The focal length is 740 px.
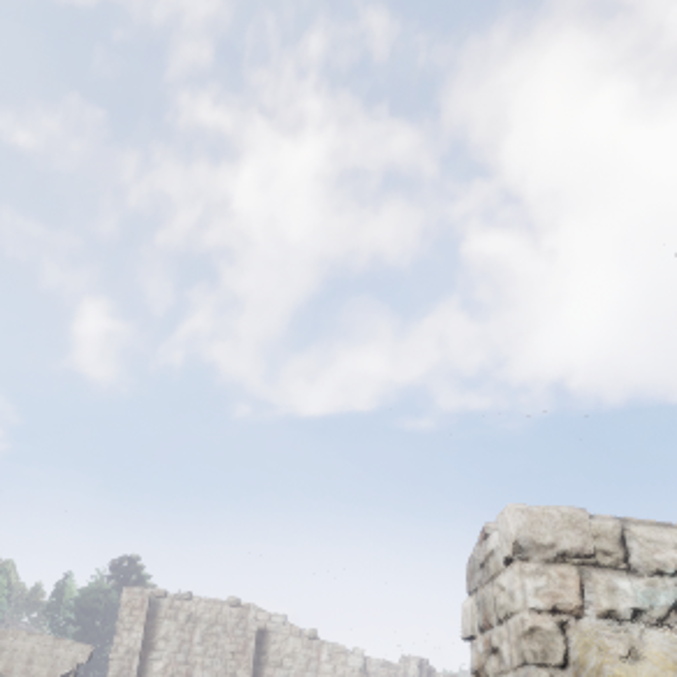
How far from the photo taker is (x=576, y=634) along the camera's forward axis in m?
5.08

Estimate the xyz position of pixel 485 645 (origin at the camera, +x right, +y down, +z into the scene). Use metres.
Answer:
(1.09, 2.44, 5.89)

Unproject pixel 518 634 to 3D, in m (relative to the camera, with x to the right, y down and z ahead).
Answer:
(1.18, 2.08, 5.25)

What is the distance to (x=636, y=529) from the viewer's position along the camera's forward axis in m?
5.60

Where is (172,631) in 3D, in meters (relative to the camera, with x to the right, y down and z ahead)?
(-7.53, 13.49, 31.57)

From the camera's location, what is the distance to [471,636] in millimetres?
6171

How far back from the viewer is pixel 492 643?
574 centimetres

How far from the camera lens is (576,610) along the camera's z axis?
5.25m

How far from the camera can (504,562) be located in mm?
5657

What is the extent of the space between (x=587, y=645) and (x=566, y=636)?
21cm

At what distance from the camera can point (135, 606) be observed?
31604mm

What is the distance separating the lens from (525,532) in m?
5.52

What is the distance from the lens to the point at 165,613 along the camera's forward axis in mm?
31948
